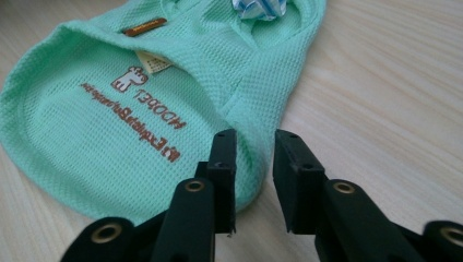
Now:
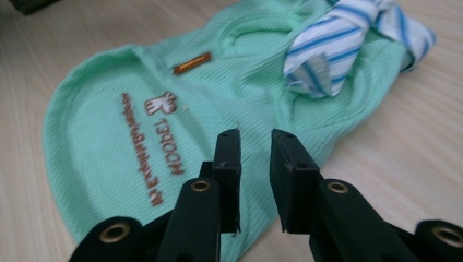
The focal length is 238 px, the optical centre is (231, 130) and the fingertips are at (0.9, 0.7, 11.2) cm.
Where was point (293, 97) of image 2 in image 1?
[250, 29]
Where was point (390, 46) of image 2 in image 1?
out of view
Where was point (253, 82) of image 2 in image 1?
[213, 19]
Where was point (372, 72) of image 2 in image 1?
out of view
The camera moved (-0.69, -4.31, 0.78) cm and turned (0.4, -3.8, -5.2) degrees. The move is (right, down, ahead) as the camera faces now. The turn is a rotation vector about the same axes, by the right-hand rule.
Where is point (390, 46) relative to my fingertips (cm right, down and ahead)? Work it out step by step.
Same point in image 1: out of view, so can't triangulate
Depth by eye ≈ 14.6 cm
Right of the camera ≈ 9.9 cm
Down from the camera ≈ -5.3 cm
Offset = (right, down, depth) - fingertips = (9.9, -5.3, 14.6) - (0.9, 0.7, 11.2) = (9.0, -6.0, 3.4) cm
Between the fingers? no
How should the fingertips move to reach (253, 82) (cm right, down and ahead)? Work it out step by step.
Same point in image 1: (213, 19)
Lens distortion: small
Without the rotation = (213, 19) rotated by (-0.4, 3.8, 5.2) degrees = (239, 21)
Parallax in y = 21 - 82 = -61 px
Pixels from centre = 21 - 130 = -109 px
Depth = (focal length * move down - pixels from centre * move ahead) / parallax = (238 * (-4.31) - (-109) * 0.78) / (-61) = (-1025.78 - (-85.02)) / (-61) = -940.76 / (-61) = 15.4 cm
Right of the camera = (x - centre x) * depth / focal length = (253 - 231) * 15.4 / 238 = 1.4 cm
Down from the camera = (y - centre y) * depth / focal length = (82 - 130) * 15.4 / 238 = -3.1 cm
Offset = (right, down, depth) - fingertips = (1.4, -3.1, 15.4) - (0.9, 0.7, 11.2) = (0.5, -3.8, 4.2) cm
Between the fingers? no
